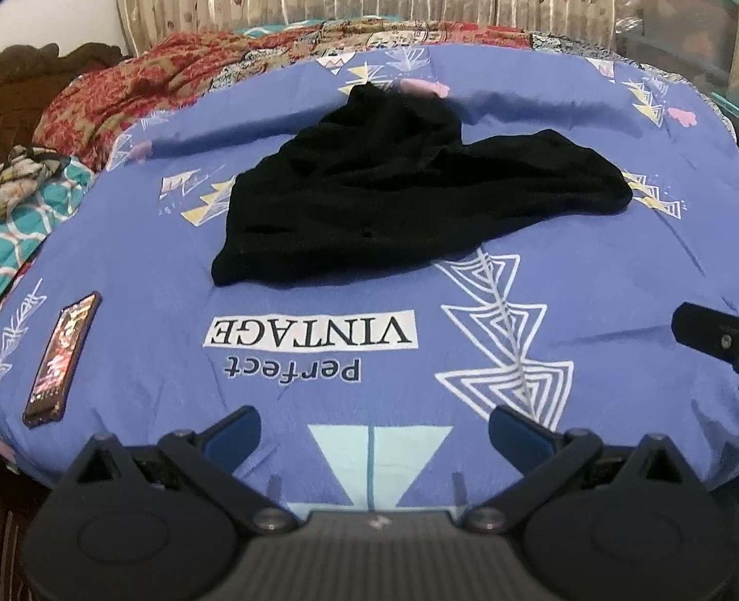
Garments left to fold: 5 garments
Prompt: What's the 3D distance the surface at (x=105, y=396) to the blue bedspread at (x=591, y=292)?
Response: Roughly 40.8 cm.

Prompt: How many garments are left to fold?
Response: There are 5 garments left to fold.

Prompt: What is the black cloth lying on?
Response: The blue bedspread.

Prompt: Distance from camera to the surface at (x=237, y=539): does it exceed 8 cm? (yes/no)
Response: No.

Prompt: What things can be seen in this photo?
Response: A bed with a blue patterned cover, a black cloth, a phone, a red patterned fabric, curtains and a black gripper are in view.

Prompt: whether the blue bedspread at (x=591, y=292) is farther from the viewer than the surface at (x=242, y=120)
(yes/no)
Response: No.

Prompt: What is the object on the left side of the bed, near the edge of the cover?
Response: It is a phone with a shiny, reflective screen.

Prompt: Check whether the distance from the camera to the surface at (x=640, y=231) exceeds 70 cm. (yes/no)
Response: No.

